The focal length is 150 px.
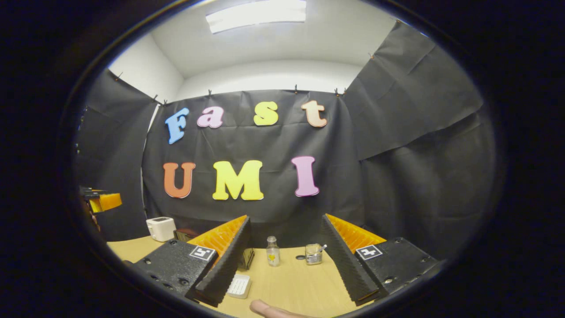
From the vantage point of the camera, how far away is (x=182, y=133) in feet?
3.117

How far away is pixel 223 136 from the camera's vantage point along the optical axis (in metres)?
0.996

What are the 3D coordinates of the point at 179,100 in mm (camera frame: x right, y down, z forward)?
(-1081, -722, 1053)

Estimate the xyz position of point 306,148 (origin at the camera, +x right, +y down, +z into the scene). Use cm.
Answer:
(16.8, -11.0, 100.7)

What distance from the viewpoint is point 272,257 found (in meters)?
0.503

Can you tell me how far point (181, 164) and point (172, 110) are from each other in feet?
2.302

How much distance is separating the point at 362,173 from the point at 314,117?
617 millimetres

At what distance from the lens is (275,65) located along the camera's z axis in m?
1.751

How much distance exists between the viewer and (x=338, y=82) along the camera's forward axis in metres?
1.644

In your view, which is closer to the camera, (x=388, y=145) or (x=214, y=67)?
(x=388, y=145)

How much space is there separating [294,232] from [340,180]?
0.519 m

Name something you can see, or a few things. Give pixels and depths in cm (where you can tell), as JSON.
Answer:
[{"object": "dark lid", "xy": [299, 257], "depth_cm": 59.3}, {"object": "small white ridged block", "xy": [240, 285]}, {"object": "small clear bottle", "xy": [272, 251]}, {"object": "oven", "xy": [185, 233], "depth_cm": 46.3}]

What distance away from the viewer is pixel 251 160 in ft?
3.152

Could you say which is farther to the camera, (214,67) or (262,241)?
(214,67)

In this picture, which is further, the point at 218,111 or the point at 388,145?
the point at 218,111

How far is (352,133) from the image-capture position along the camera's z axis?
3.360ft

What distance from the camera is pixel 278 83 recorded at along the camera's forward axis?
1590mm

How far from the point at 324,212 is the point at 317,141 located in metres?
0.584
